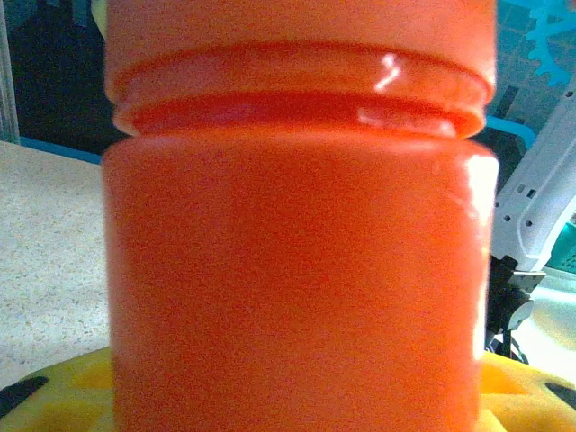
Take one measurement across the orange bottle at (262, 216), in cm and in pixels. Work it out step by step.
Actual size ≈ 5.9 cm
Endpoints: (105, 216), (492, 216)
Size in pixels = 492 - 105 = 387 px
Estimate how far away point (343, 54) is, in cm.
4.5
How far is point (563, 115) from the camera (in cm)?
30.0
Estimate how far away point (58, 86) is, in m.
0.626
